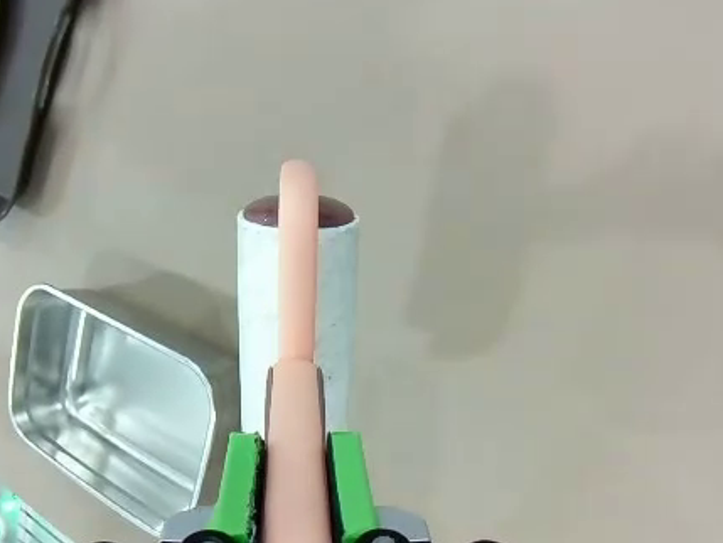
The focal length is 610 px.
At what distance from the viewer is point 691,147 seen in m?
0.28

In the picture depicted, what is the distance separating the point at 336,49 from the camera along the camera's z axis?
351 mm

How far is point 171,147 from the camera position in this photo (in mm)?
399

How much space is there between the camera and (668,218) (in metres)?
0.29

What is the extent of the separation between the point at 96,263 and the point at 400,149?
245 mm

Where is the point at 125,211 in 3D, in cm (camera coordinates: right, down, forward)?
(-16.9, -4.5, 41.6)

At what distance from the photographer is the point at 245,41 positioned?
1.227 feet

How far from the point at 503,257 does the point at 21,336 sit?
333 millimetres

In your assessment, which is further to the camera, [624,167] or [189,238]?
[189,238]

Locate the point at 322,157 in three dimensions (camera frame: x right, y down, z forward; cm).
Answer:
(-2.2, -6.7, 35.8)

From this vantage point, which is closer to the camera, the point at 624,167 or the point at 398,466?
the point at 624,167

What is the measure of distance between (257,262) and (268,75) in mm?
214

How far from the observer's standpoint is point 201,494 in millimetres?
342

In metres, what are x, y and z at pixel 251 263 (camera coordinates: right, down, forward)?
(-0.035, -0.003, 0.195)

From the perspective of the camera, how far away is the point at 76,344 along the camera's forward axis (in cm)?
43.5

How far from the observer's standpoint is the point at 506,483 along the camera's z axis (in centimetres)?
32.5

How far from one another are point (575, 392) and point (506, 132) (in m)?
0.14

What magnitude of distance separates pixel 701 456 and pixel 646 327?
0.08 metres

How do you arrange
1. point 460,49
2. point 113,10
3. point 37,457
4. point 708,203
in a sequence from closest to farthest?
point 708,203, point 460,49, point 113,10, point 37,457

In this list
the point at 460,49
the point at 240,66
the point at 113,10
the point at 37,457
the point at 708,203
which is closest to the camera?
the point at 708,203

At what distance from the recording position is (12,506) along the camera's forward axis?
2.306ft

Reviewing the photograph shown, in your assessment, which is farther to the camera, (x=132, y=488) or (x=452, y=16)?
(x=132, y=488)

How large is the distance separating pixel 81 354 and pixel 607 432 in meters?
0.38
